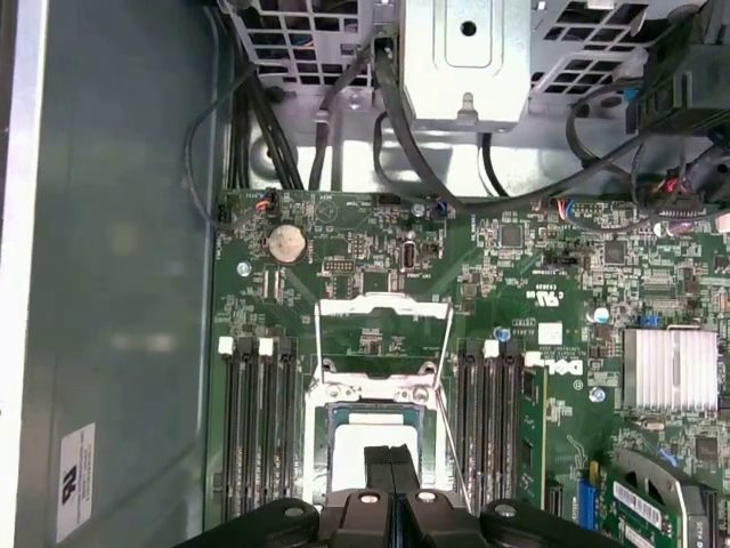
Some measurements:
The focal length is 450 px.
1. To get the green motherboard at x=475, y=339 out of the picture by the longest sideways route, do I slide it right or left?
Left.
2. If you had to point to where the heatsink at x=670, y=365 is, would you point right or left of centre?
Right.
